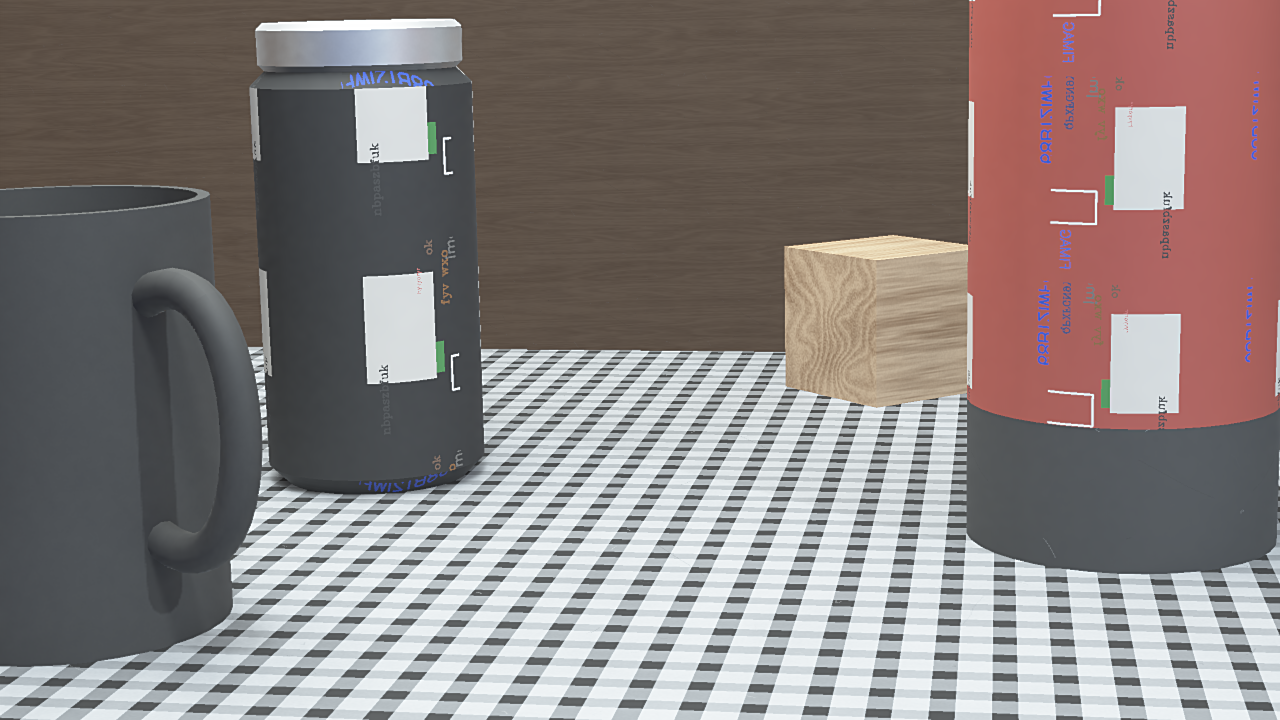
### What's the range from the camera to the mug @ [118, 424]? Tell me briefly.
The mug @ [118, 424] lies at roughly 50.4 centimetres from the camera.

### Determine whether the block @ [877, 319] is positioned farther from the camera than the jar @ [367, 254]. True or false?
True.

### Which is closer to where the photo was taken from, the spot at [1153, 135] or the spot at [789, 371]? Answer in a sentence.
In the depth comparison of the spot at [1153, 135] and the spot at [789, 371], the closer one is the spot at [1153, 135].

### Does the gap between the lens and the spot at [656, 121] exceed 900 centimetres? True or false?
False.

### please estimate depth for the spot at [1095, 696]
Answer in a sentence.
In camera coordinates, the spot at [1095, 696] has a depth of 47.0 centimetres.

